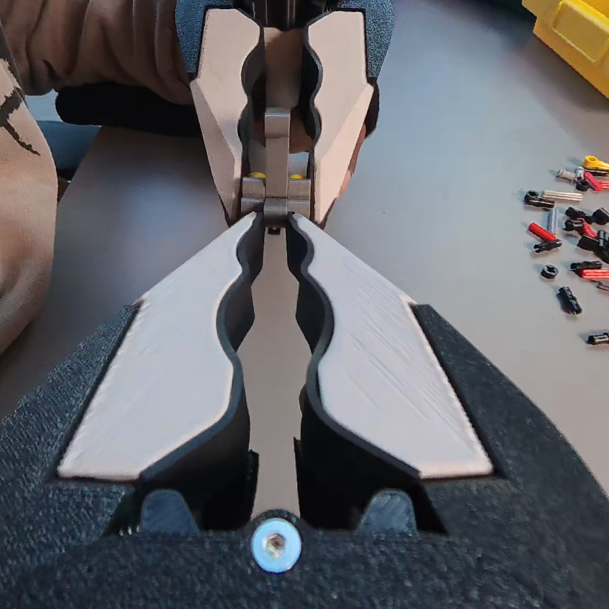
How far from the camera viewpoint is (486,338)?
0.228 metres

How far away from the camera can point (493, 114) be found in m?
0.351

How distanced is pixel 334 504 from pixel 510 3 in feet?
1.782

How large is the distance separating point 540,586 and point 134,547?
0.048 meters

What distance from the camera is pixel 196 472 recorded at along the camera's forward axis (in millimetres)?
70

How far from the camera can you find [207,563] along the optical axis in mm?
53

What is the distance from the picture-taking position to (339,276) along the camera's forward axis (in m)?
0.104

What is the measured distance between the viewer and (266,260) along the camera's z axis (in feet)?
0.843

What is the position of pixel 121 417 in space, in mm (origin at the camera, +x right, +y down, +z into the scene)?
(-30, 18, 72)

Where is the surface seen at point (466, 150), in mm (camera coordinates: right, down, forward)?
(120, -117, 322)

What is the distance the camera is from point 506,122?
1.130 ft

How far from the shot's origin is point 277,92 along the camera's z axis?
223 millimetres

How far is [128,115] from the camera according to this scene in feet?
1.077

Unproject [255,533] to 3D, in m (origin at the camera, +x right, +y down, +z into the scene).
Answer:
(-0.006, 0.027, 0.057)
